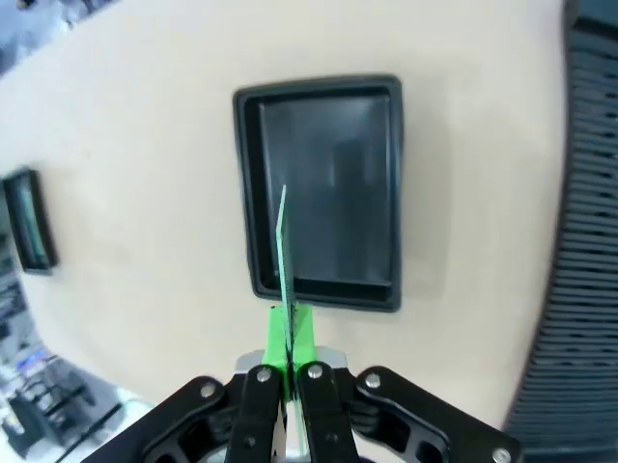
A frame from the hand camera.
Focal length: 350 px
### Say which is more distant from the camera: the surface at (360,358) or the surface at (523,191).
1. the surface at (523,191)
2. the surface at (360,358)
2

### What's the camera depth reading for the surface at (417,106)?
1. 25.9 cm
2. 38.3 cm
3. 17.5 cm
1

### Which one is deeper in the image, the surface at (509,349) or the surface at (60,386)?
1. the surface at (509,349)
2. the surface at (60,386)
2

